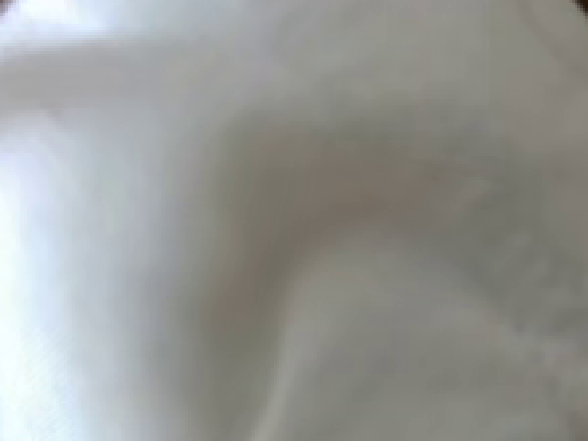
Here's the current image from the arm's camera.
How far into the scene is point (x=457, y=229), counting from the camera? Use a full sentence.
The distance from the camera to point (x=457, y=229) is 9.6cm.
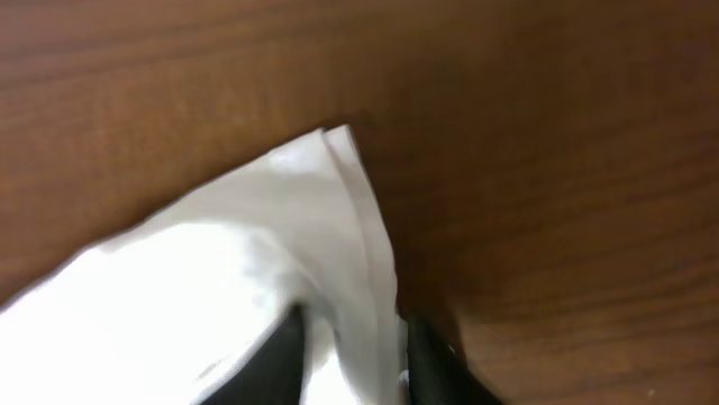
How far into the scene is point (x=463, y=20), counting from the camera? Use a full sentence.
The distance from the camera to point (x=463, y=20) is 11.8cm.
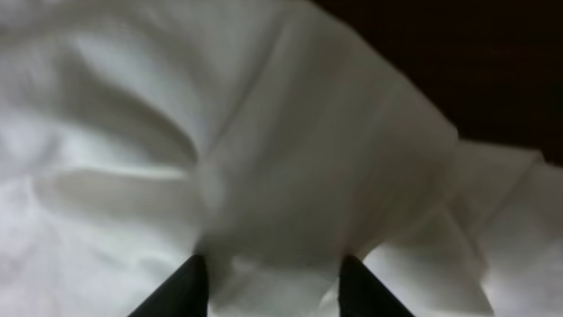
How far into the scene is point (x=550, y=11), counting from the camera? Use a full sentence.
The distance from the camera to point (x=550, y=11) is 10.0cm.
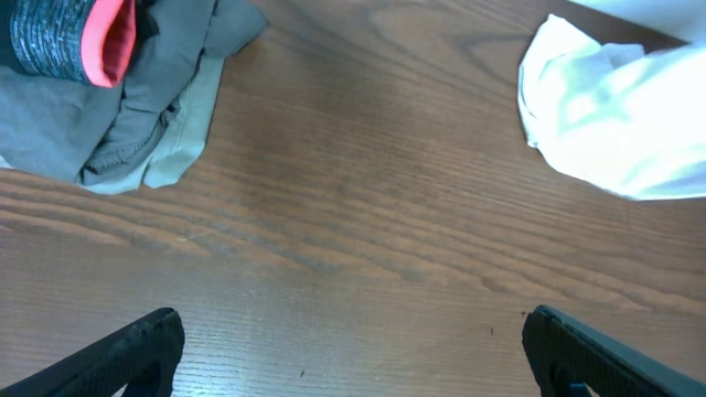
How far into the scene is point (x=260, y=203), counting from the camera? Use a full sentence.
The distance from the camera to point (x=260, y=203) is 29.9cm.
